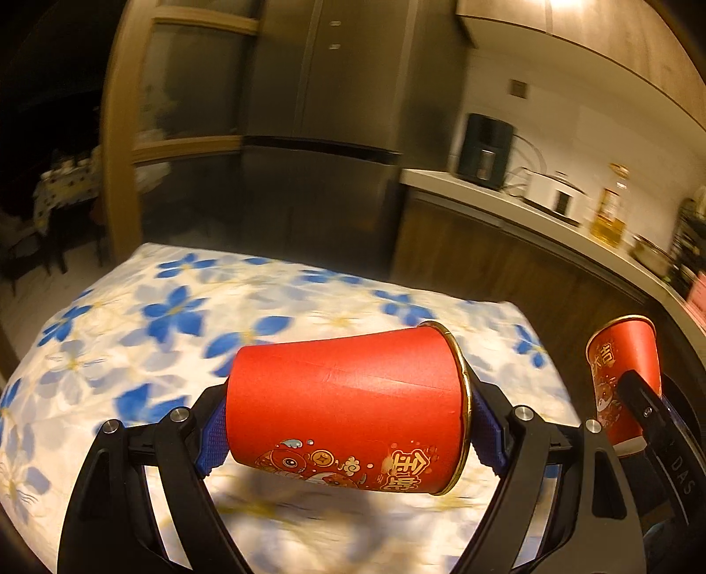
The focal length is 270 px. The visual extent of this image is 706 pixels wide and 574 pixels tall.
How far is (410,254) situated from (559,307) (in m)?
0.55

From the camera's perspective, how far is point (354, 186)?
79.3 centimetres

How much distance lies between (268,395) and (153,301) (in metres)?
0.32

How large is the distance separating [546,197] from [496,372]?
81.6cm

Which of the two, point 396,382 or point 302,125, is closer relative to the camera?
point 396,382

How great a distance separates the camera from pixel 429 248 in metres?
0.88

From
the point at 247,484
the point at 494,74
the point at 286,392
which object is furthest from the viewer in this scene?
the point at 494,74

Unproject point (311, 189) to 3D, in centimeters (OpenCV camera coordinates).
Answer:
(-13.5, -33.9, 88.4)

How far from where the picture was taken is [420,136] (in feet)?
2.66

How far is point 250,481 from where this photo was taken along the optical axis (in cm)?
15.4

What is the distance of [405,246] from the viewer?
0.92 metres

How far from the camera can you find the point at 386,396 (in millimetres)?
83

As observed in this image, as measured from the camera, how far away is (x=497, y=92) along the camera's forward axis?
2.988 ft

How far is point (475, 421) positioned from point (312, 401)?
0.190ft

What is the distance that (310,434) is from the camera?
79 millimetres

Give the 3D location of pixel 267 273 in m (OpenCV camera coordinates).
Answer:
(-0.131, -0.023, 0.413)

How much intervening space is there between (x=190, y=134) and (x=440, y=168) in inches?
43.59

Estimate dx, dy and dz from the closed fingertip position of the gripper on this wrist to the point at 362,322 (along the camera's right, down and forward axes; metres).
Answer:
(0.014, 0.007, 0.212)

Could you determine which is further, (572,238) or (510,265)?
(510,265)

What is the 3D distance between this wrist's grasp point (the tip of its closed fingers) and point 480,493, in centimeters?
17.6

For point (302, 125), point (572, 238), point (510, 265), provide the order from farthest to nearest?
point (302, 125)
point (510, 265)
point (572, 238)

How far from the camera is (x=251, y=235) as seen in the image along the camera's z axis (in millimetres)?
1162

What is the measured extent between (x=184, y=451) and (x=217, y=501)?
0.457 ft

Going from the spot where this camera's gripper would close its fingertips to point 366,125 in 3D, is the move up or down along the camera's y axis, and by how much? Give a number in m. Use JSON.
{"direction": "up", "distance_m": 0.507}

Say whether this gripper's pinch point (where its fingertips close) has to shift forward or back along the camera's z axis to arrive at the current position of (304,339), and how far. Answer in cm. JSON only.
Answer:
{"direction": "forward", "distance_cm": 16.8}

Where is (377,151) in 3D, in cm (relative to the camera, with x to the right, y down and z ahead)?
(7.4, -39.4, 71.3)

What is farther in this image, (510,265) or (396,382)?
(510,265)
